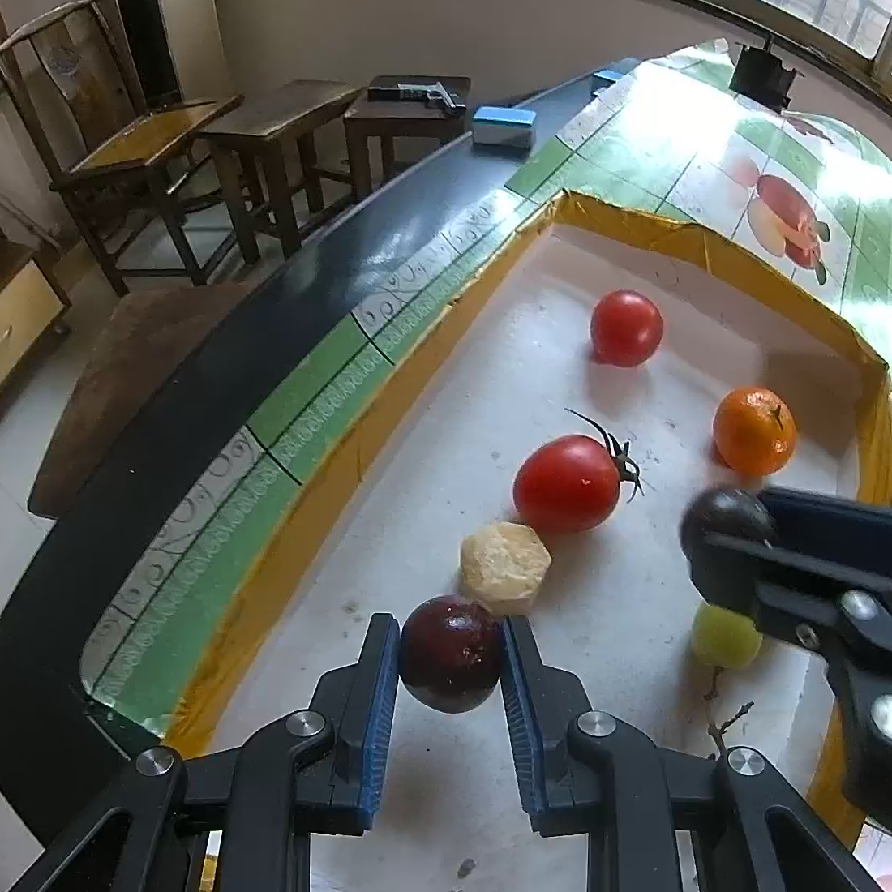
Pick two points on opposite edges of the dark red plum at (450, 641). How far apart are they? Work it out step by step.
Real size ≈ 2.8 cm
Endpoints: (450, 595), (450, 714)
Size in the image = 714 - 595 = 119 px
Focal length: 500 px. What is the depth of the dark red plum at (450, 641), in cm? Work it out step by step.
Distance = focal length · real size / size in the image = 500 · 2.8 / 119 = 11.8 cm
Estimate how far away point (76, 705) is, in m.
0.141
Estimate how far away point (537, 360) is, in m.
0.194
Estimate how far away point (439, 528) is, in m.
0.167
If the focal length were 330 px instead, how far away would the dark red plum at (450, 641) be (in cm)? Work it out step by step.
Distance = focal length · real size / size in the image = 330 · 2.8 / 119 = 7.8 cm
